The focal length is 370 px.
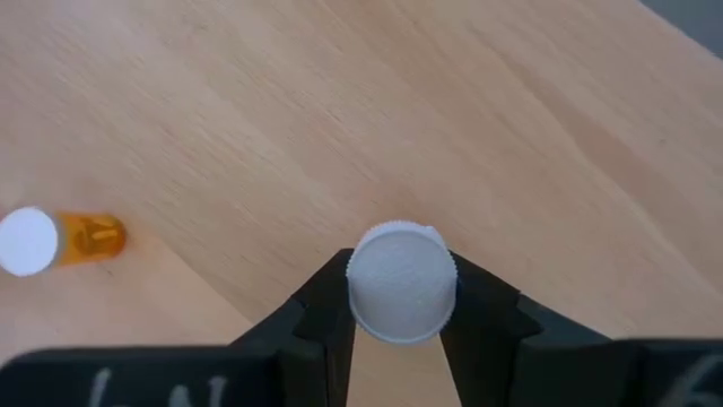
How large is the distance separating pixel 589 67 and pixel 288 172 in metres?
0.121

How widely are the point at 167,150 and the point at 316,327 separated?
0.375 feet

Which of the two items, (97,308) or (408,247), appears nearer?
(408,247)

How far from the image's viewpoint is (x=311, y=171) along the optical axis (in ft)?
0.458

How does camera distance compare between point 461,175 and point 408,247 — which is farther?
point 461,175

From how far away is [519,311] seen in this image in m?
0.069

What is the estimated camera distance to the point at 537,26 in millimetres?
139

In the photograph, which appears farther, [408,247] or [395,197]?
[395,197]

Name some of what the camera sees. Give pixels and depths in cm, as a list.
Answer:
- orange bottle [62, 240]: 24.0 cm

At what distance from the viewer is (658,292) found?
0.133 meters

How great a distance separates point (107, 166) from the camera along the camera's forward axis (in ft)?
0.481

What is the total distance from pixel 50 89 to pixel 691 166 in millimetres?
251

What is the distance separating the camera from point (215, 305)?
285 millimetres

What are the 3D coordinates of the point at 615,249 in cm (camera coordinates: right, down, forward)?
(9.5, 1.7, 13.6)

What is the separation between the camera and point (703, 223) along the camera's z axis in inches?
5.24

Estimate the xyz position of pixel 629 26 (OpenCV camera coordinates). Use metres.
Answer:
(0.102, -0.067, 0.137)

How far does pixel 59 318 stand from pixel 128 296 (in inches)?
2.44

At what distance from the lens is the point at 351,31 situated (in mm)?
140
